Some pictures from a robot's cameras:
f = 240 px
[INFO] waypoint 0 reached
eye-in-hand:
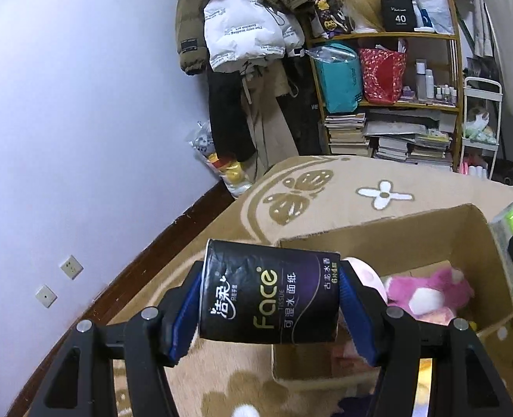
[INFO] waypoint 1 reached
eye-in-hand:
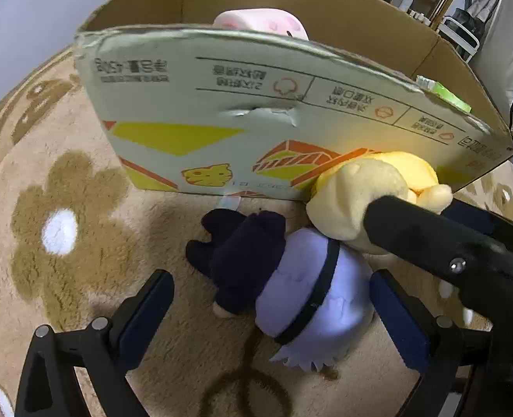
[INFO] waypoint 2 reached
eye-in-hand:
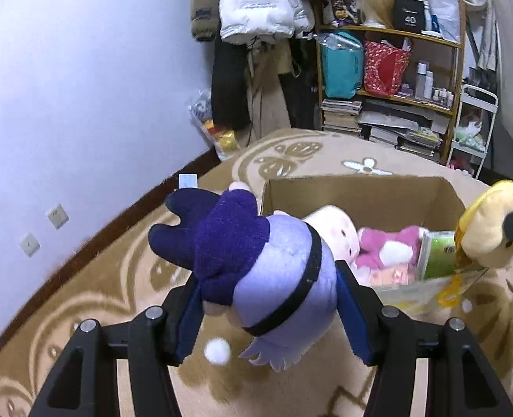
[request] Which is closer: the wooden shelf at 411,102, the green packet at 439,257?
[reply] green packet
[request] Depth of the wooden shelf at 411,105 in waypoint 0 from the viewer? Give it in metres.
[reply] 0.816
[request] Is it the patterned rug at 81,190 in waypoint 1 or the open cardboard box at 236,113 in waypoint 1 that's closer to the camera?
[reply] open cardboard box
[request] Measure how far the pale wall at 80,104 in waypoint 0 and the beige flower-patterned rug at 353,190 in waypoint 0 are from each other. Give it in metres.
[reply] 1.050
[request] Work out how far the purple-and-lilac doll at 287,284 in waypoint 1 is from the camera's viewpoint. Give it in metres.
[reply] 0.102
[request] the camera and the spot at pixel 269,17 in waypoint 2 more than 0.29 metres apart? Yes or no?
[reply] yes
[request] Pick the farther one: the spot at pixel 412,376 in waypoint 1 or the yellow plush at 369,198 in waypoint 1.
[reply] spot at pixel 412,376 in waypoint 1
